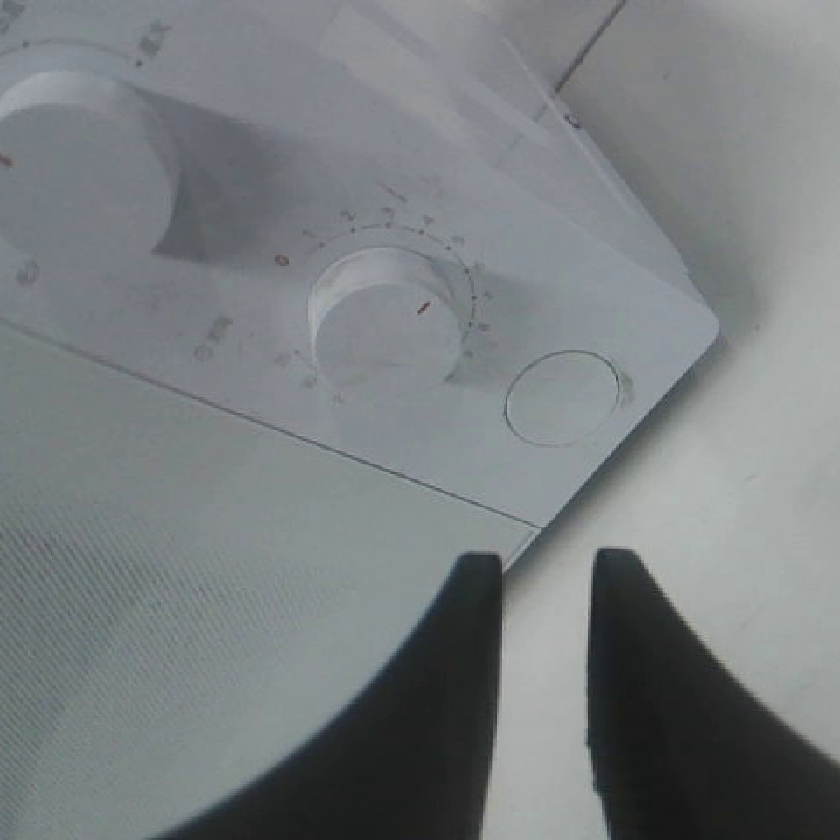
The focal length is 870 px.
**Using only one horizontal arrow key, which one, left or right, walks a crosshair from the round flush button at pixel [562, 398] onto the round white button at pixel [79, 158]?
[a] left
[b] right**
a

**Suppose the photo is turned upside down. Does the round white button at pixel [79, 158] end up nearer the top than the round flush button at pixel [562, 398]?
[a] no
[b] yes**
a

**A tray lid slides in from the camera's right side. Which is hidden last: the round white button at pixel [79, 158] or the round flush button at pixel [562, 398]?
[a] the round flush button
[b] the round white button**
b

**If a sensor reports each object's distance from the lens in meters, which reading would be higher, the round flush button at pixel [562, 398] or the round white button at pixel [79, 158]?
[a] the round flush button
[b] the round white button**
a

**A robot must reject the incorrect claim about distance to the camera. Which does it reject: the round white button at pixel [79, 158] is nearer or the round flush button at pixel [562, 398] is nearer?
[a] the round flush button is nearer
[b] the round white button is nearer**
a

